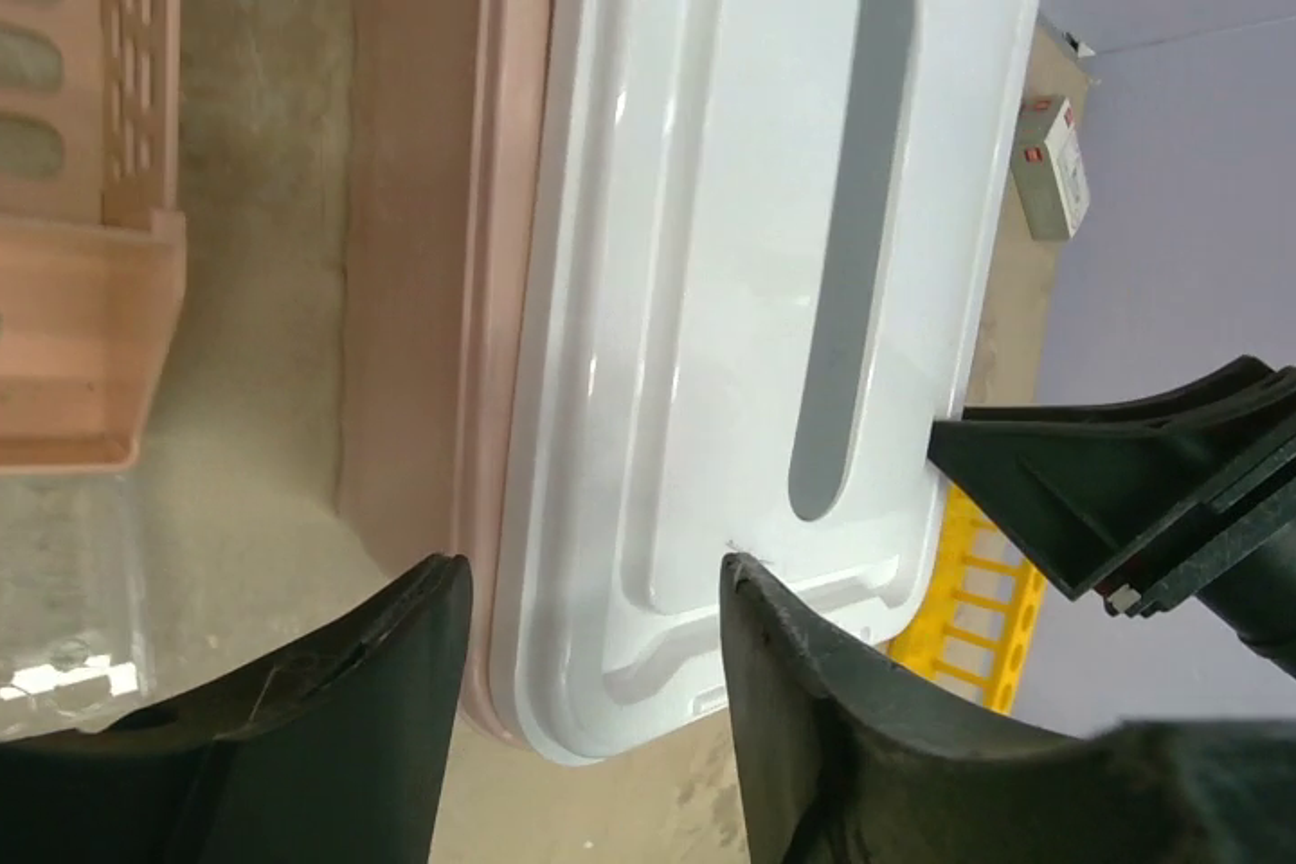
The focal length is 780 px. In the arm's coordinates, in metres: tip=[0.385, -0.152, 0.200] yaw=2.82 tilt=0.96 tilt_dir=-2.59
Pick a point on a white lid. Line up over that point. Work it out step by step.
White lid: at (710, 211)
Where the gripper would land: (495, 533)
Offset right in the image ≈ 0.050 m
Offset up in the image ≈ 0.072 m
Image right, in the arm's axes = (cos(yaw), sin(yaw)) = (cos(2.82), sin(2.82)) = (-0.949, 0.316)
Image up, in the arm's axes = (-sin(yaw), cos(yaw)) = (-0.316, -0.949)
Move = offset right × image right + offset up × image up = 0.050 × (-0.949, 0.316) + 0.072 × (-0.316, -0.949) = (-0.070, -0.053) m
New position = tip + move = (0.385, -0.152) + (-0.070, -0.053) = (0.315, -0.205) m
Distance to move = √((-0.070)² + (-0.053)²) = 0.088 m
Already lined up (within 0.02 m)? 0.088 ≥ 0.02, so no
